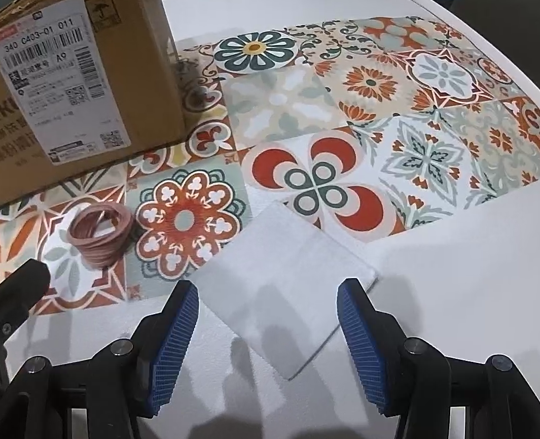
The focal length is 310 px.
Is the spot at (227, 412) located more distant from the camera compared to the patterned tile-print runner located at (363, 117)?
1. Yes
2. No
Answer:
2. No
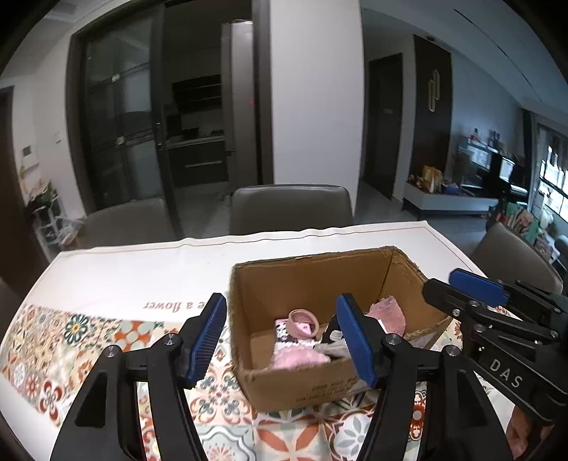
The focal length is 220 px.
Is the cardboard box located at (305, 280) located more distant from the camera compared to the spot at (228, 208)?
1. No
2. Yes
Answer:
1. No
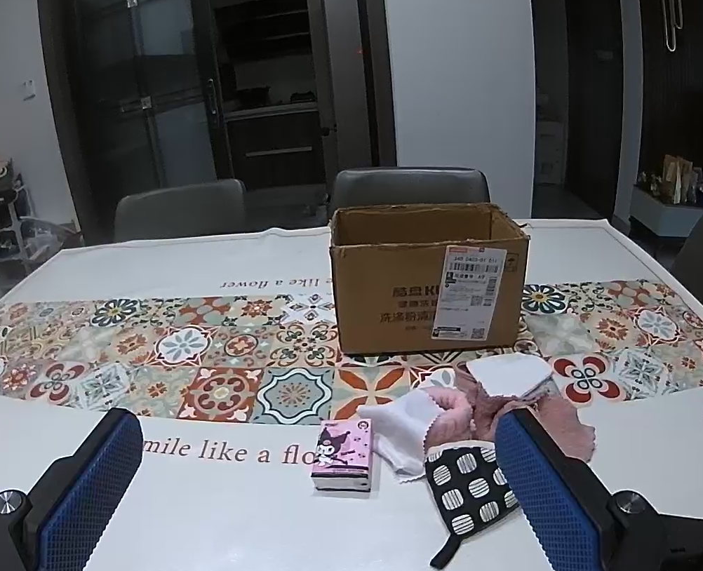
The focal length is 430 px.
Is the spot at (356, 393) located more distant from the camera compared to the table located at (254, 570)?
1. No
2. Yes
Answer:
2. Yes
